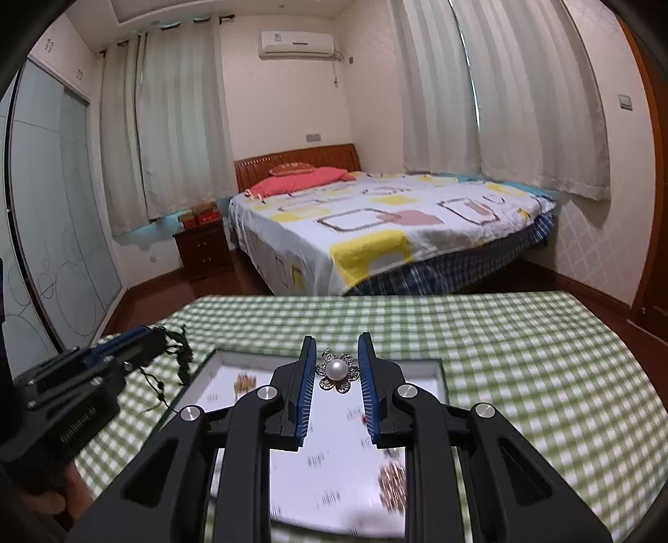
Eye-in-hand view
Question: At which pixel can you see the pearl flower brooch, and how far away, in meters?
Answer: (336,371), 0.1 meters

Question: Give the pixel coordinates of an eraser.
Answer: The camera can't see the eraser from here.

